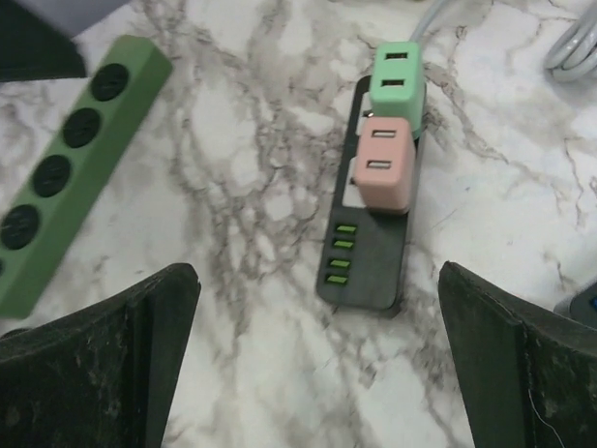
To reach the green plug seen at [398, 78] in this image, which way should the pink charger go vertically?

up

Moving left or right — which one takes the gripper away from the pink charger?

left

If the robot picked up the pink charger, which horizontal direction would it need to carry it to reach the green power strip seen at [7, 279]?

left

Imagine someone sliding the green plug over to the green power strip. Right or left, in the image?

left

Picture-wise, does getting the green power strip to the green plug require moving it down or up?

up

